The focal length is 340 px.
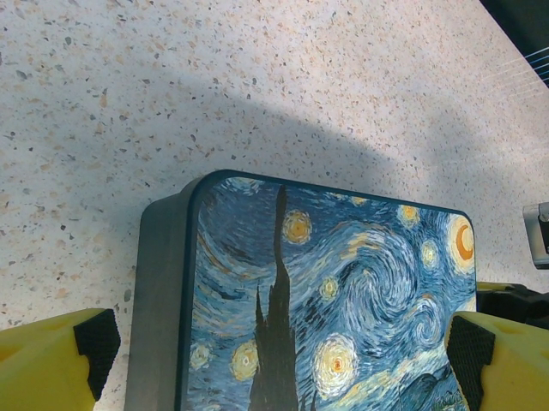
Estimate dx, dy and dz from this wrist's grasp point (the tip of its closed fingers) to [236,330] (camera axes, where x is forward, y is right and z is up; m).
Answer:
(0.015, -0.014, -0.007)

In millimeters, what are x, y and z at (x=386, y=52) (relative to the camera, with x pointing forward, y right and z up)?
(290, 98, 133)

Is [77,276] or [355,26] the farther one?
[355,26]

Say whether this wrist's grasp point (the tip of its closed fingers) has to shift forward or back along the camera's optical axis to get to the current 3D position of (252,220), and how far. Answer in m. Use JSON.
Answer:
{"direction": "forward", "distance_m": 0.021}

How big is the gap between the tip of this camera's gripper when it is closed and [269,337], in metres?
0.025

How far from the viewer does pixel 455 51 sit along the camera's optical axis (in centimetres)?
36.6

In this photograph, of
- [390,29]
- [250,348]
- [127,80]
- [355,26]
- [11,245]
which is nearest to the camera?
[250,348]

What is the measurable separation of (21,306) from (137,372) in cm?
5.4

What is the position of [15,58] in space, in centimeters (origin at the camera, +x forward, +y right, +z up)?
(13.9, -10.9, 6.2)

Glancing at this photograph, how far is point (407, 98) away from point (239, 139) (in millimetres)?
186

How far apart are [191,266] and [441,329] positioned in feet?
0.444

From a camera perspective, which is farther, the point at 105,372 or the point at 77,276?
the point at 77,276

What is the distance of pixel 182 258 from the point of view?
104 mm

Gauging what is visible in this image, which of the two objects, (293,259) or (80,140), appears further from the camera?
(80,140)

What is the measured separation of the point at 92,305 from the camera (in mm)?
147

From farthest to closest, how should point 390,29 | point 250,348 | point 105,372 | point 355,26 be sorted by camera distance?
point 390,29 > point 355,26 > point 250,348 > point 105,372

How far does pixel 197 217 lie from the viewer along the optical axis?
0.104 meters

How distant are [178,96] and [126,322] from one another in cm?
11.7

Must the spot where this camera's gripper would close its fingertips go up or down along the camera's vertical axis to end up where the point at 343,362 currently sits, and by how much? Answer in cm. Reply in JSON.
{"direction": "down", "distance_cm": 2.8}

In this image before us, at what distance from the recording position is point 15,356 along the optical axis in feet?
0.216

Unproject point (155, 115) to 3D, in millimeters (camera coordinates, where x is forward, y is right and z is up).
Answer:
(171, -61, 46)

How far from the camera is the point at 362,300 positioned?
13.9 cm

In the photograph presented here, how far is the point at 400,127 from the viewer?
0.955 feet

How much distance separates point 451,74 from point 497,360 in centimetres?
36.1

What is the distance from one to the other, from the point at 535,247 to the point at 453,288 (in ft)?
0.228

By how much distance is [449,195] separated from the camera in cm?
32.8

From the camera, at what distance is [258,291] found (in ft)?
0.373
